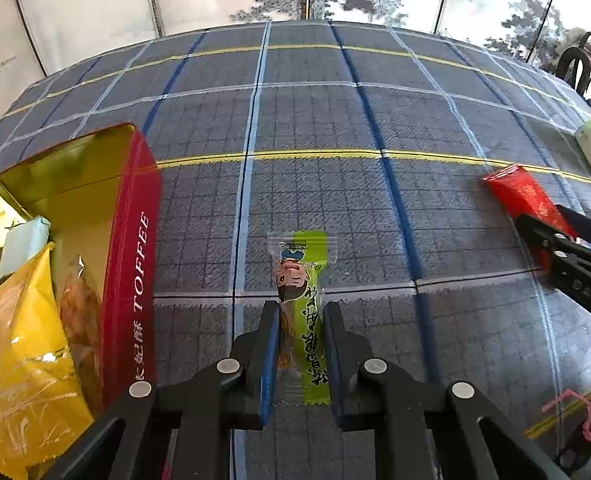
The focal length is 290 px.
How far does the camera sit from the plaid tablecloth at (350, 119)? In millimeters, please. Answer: 232
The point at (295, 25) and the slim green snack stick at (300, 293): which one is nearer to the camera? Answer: slim green snack stick at (300, 293)
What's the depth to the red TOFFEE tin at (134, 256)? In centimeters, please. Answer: 13.3
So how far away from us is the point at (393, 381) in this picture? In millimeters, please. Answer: 68
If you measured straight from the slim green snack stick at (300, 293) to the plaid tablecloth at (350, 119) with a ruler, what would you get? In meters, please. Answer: 0.182
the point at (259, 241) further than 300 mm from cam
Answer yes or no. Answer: No
